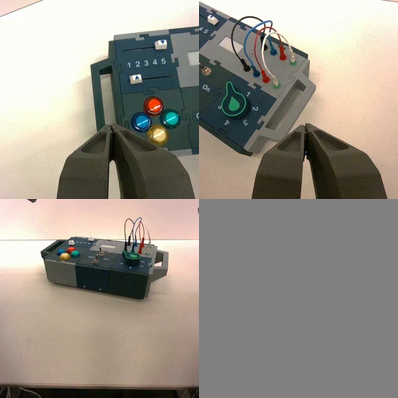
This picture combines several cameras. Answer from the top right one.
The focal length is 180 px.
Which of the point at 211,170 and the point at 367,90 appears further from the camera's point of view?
the point at 367,90

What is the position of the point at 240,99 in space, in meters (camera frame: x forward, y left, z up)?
(0.293, 0.097, 0.000)

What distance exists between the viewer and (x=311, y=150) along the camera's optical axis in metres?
0.119

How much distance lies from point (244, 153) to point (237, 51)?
0.199 m

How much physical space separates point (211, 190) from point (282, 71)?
27.1cm

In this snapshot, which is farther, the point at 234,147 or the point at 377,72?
the point at 377,72

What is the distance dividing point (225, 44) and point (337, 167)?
0.358 m

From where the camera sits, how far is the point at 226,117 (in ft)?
0.992

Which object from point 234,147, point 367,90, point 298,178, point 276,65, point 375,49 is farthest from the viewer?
point 375,49

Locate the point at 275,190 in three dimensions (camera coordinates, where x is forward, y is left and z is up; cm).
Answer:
(6.9, 0.9, -3.6)

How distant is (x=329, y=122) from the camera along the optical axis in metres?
0.380

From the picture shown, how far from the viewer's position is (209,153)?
0.365m

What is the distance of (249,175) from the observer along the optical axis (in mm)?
348

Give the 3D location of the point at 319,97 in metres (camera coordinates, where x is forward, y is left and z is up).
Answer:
(0.401, -0.048, 0.004)

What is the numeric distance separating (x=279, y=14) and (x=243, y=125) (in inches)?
13.63

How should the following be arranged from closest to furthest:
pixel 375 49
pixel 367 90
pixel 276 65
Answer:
pixel 276 65 → pixel 367 90 → pixel 375 49

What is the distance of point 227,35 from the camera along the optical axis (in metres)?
0.367

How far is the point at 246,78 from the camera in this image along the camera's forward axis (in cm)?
32.8

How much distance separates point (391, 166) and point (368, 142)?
6.1cm

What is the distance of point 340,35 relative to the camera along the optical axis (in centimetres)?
45.8

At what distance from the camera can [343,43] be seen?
1.478 feet

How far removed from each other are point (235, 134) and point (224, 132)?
1.9 cm

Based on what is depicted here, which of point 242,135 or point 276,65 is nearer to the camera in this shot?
point 242,135
